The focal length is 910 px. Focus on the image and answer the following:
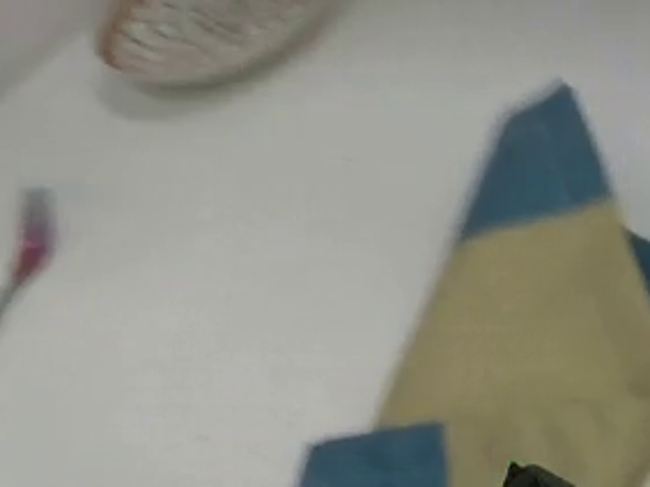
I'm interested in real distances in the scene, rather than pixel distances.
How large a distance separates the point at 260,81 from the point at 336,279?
21.4cm

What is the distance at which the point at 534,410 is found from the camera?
14.55 inches

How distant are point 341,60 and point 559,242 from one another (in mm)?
242

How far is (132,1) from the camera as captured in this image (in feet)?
2.497

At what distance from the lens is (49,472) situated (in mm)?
436

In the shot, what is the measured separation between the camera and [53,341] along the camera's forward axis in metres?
0.508

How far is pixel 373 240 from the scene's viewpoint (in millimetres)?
478

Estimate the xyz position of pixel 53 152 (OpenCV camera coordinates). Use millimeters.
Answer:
(-196, -65, 661)

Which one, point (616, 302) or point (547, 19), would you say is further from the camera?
point (547, 19)

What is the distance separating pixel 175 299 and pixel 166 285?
0.57 inches

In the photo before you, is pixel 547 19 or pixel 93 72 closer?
pixel 547 19

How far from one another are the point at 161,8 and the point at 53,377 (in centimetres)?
37.4

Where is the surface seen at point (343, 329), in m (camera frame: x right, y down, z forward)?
(0.008, 0.042, 0.440)

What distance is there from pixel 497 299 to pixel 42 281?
0.285 meters

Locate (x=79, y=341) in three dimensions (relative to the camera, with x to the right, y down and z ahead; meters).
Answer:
(-0.138, 0.055, 0.500)

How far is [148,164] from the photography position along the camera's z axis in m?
0.605

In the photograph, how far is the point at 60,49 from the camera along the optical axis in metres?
0.780

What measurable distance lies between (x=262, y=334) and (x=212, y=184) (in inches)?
5.50

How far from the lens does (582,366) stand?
0.378m

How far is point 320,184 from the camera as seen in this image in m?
0.527

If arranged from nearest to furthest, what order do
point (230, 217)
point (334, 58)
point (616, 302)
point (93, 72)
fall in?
1. point (616, 302)
2. point (230, 217)
3. point (334, 58)
4. point (93, 72)

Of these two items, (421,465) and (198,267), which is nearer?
(421,465)

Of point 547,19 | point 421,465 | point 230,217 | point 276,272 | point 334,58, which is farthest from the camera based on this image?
point 334,58
